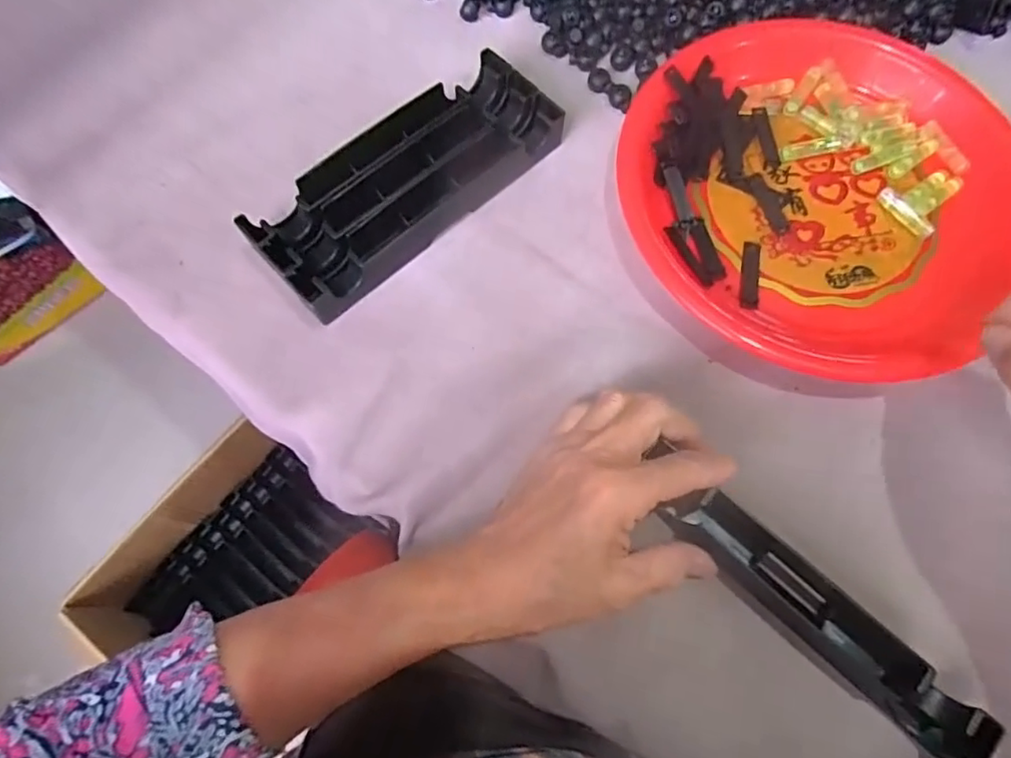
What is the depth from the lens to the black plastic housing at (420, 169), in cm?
37.3
